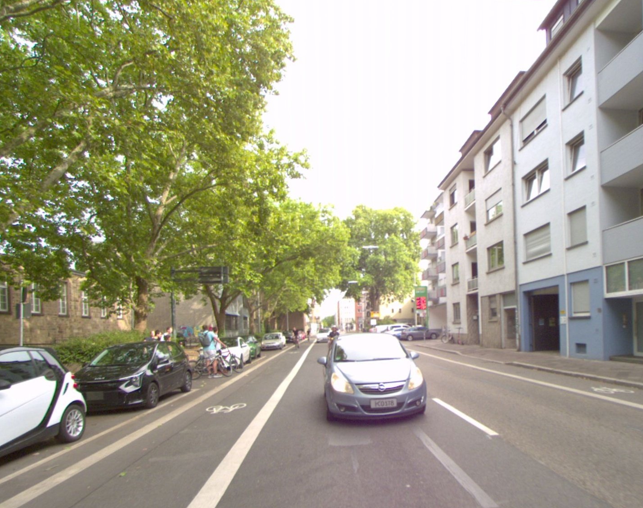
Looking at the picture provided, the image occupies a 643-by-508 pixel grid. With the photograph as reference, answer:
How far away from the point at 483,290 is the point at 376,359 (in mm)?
18082

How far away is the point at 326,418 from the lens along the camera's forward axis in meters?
6.37

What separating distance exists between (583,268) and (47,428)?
51.8 feet

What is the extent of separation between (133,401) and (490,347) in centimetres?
1944

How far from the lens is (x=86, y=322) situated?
4464cm

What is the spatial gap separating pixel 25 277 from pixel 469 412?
35.7 meters

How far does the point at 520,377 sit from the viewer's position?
12.0 meters

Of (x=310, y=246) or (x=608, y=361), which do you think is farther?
(x=310, y=246)

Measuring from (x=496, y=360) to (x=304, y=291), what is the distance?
4329 centimetres

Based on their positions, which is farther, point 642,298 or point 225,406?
point 642,298

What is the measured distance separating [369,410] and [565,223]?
1339 centimetres

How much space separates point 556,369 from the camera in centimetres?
1240

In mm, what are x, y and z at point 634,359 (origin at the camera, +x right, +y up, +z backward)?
(10986, -3511, -12396)

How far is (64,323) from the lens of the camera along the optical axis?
136 feet

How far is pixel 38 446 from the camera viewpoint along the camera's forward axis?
6122 millimetres

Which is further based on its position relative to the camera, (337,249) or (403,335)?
(403,335)

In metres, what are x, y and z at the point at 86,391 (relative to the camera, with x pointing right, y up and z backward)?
(-4.57, -2.78, -8.78)

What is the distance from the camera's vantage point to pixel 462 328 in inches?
1079

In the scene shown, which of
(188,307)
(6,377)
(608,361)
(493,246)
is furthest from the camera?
(188,307)

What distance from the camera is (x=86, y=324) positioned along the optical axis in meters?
44.7

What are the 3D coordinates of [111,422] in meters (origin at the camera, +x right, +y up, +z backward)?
(-4.19, -3.47, -8.80)

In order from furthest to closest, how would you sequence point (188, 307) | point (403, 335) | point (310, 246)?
point (188, 307) > point (403, 335) > point (310, 246)

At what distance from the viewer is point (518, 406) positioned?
7293mm
